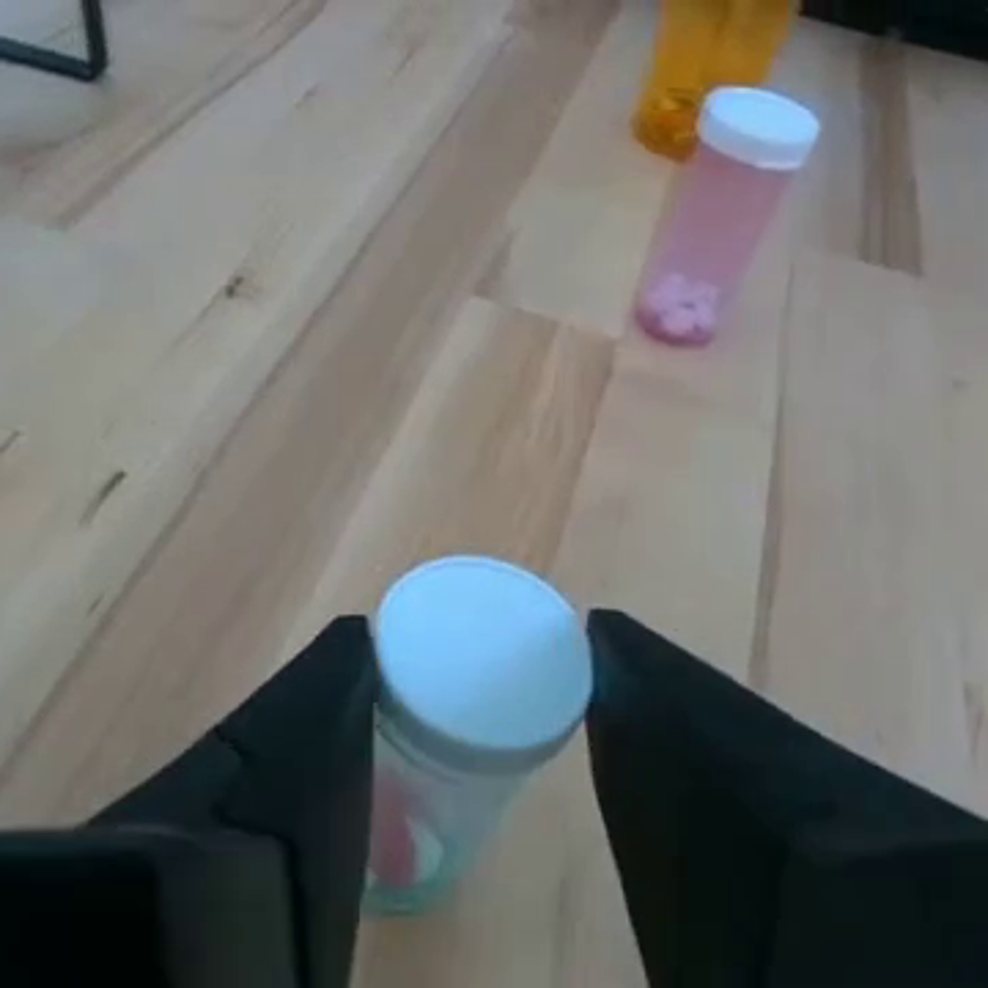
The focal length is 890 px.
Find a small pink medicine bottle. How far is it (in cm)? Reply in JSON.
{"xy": [756, 124], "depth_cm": 20.3}
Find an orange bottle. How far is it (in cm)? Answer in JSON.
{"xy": [720, 42], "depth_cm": 28.9}
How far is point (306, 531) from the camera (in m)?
0.189
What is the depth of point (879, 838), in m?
0.056
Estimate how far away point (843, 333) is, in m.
0.259
